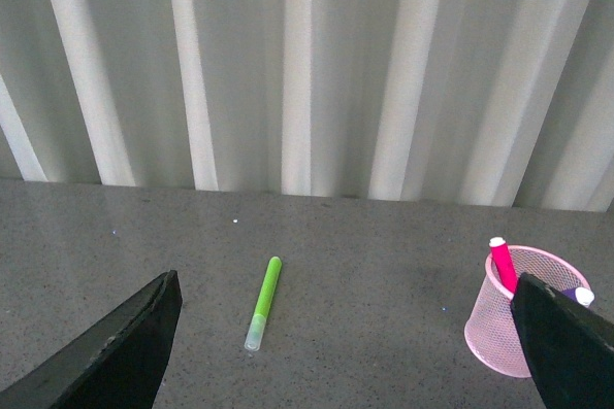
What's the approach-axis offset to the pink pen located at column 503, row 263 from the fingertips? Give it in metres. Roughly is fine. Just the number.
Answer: 0.21
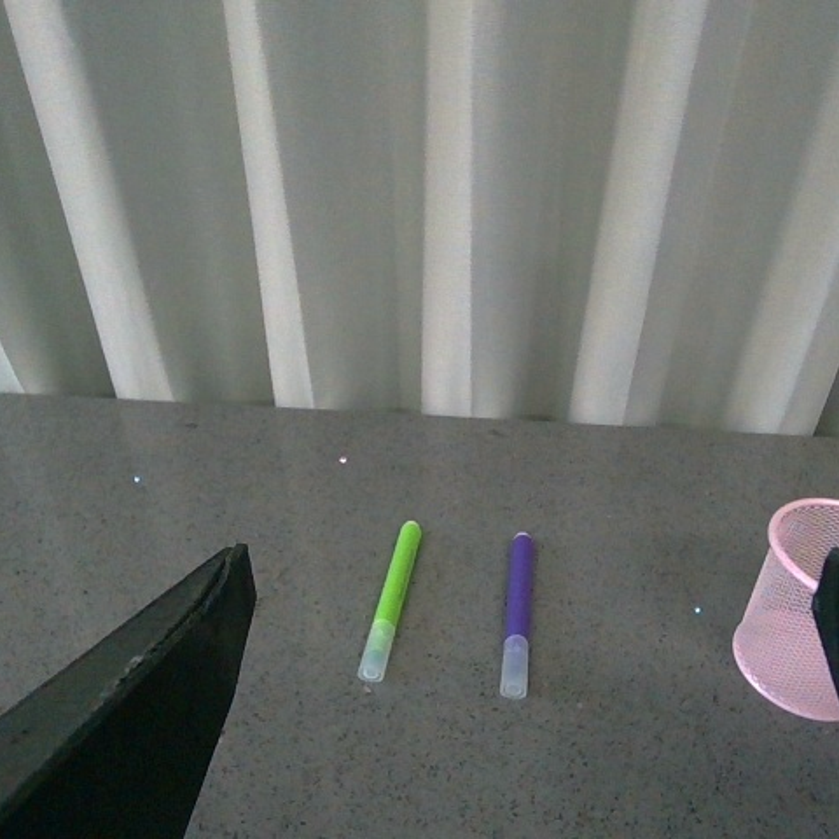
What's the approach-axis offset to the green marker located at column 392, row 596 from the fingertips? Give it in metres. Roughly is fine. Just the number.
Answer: 0.26
